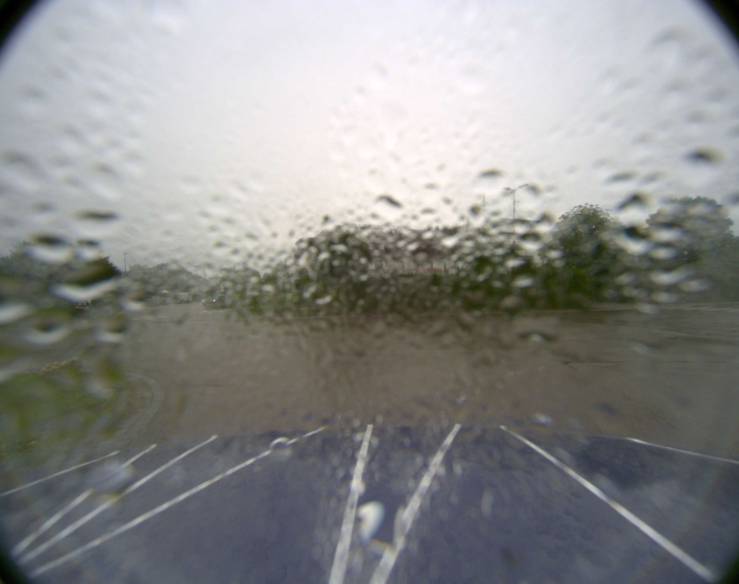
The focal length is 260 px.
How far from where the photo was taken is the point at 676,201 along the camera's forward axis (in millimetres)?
29131

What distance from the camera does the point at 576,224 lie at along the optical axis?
22168mm

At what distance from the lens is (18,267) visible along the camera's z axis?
22617mm

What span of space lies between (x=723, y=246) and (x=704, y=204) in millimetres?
5253

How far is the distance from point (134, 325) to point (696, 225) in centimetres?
5102

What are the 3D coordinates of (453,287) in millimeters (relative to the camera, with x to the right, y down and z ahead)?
(5793, -555, 18148)

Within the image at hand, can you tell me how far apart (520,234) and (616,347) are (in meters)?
72.3

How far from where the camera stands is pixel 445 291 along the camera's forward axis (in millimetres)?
18149

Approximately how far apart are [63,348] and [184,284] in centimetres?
4867

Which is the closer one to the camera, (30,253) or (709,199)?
(30,253)

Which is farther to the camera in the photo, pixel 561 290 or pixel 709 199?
pixel 709 199

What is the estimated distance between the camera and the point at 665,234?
94.1 feet

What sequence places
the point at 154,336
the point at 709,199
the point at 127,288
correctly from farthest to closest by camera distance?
the point at 127,288 > the point at 709,199 > the point at 154,336

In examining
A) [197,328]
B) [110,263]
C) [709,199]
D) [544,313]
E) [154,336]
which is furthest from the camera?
[709,199]

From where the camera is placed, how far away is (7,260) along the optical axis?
2139cm

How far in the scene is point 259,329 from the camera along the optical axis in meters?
13.0

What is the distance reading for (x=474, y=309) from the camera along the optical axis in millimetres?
18139

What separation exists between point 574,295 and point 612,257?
7.44m

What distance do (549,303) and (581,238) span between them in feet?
28.9

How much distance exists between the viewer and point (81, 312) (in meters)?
21.1

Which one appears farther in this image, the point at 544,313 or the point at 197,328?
the point at 544,313

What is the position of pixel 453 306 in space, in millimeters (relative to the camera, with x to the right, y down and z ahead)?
(5760, 836, 18184)

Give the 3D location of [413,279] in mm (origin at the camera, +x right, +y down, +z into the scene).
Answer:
(2978, -1123, 18276)
